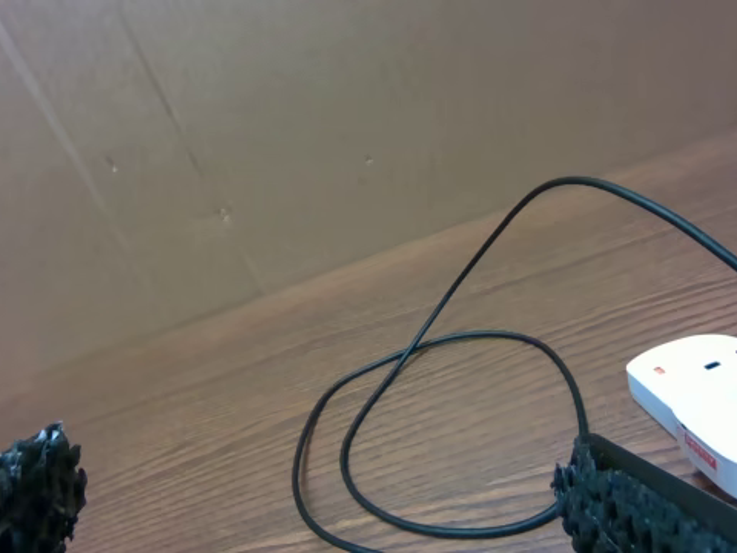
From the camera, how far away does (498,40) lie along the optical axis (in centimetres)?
54.5

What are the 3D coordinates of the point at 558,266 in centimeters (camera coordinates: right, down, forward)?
(17.3, -0.9, 47.2)

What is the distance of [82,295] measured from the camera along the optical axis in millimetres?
654

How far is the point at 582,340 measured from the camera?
378mm

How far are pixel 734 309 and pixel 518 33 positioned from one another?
35.0 cm

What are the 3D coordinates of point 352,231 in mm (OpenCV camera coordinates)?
(-22, -57, 628)

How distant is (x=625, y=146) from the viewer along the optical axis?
0.598m

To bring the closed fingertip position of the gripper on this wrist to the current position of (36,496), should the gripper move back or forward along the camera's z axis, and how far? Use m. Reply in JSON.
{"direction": "back", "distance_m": 0.020}

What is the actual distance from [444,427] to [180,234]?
0.432m

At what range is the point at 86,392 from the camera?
0.597 m

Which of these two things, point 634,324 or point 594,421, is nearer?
point 594,421

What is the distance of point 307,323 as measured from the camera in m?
0.548

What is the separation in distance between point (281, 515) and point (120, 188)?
45.4cm

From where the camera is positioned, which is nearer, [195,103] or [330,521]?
[330,521]

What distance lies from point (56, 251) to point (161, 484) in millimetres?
391

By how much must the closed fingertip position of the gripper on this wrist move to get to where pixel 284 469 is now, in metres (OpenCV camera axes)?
(-0.055, 0.109, 0.273)

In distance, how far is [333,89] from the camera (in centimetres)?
56.0

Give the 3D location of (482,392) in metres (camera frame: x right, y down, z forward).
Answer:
(0.082, 0.084, 0.367)

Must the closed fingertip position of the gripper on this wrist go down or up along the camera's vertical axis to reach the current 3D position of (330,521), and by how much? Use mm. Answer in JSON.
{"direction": "down", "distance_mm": 121}

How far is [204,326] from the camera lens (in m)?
0.639

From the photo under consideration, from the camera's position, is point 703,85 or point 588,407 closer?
point 588,407

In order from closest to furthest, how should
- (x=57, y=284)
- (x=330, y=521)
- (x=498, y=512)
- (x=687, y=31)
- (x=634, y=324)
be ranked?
(x=498, y=512)
(x=330, y=521)
(x=634, y=324)
(x=687, y=31)
(x=57, y=284)

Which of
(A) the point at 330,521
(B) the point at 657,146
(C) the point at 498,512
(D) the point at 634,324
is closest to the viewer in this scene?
(C) the point at 498,512

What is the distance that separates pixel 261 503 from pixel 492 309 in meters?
0.249

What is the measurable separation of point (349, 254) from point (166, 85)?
0.294 meters

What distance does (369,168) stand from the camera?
0.597 meters

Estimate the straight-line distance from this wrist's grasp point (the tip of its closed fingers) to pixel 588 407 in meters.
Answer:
0.277
